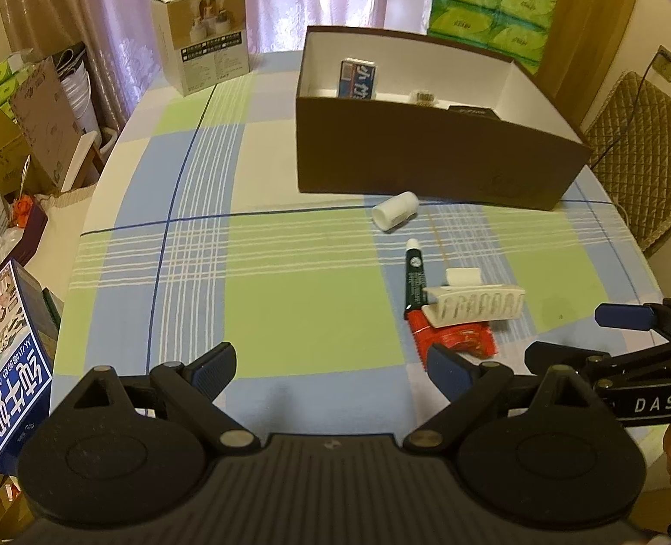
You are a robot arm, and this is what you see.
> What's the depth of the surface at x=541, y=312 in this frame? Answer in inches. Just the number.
11.4
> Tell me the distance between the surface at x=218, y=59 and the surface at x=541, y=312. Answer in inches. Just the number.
23.5
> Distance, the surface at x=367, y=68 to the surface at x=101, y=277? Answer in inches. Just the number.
16.3
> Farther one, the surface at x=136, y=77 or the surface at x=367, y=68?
surface at x=136, y=77
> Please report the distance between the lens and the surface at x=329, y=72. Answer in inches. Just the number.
17.2
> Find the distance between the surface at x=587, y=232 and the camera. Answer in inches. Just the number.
14.0
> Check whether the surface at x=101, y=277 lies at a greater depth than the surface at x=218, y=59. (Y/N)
N.
